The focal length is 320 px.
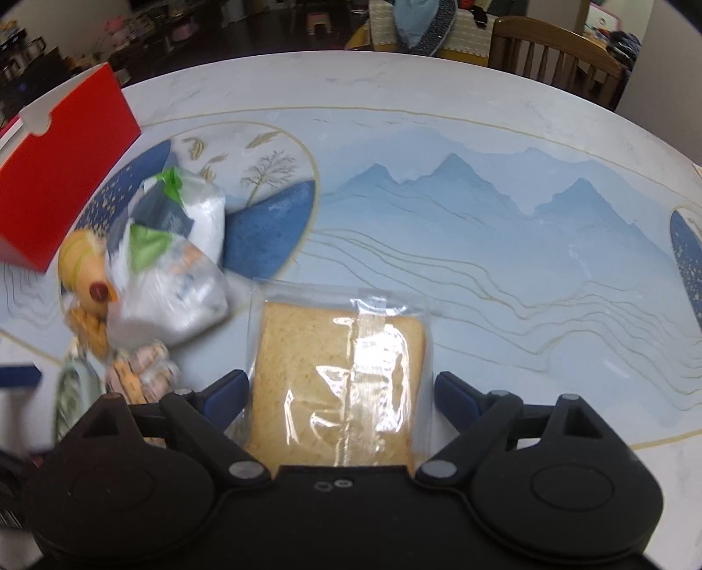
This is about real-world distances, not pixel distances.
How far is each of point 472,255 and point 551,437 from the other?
0.459ft

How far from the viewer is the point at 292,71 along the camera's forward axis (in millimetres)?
316

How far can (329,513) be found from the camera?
4.7cm

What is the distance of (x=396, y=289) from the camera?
0.582ft

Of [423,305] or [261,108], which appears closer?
[423,305]

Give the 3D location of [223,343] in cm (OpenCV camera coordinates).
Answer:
(-6.6, 2.2, 16.8)

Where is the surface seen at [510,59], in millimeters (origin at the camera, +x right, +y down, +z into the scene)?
(443, -659, 614)

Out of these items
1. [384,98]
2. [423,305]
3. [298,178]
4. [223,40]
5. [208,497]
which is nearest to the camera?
[208,497]

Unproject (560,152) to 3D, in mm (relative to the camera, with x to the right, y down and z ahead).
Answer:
(197, -139, 230)

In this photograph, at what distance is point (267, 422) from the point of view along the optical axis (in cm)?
11.9

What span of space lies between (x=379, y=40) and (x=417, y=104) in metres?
1.498

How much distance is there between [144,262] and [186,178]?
0.069 metres

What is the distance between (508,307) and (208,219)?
0.609 ft

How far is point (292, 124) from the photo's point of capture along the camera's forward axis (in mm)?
256

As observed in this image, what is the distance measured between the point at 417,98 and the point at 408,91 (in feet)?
0.054

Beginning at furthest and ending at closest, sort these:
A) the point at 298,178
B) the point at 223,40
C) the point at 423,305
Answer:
the point at 223,40, the point at 298,178, the point at 423,305

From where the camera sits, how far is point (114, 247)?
0.434 ft

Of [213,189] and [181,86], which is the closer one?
[213,189]

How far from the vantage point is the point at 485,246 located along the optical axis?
0.615ft

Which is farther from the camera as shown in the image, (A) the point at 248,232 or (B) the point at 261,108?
(B) the point at 261,108

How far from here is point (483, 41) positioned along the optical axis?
3.540 ft

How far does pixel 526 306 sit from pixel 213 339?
177 mm

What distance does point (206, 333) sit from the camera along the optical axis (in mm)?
171
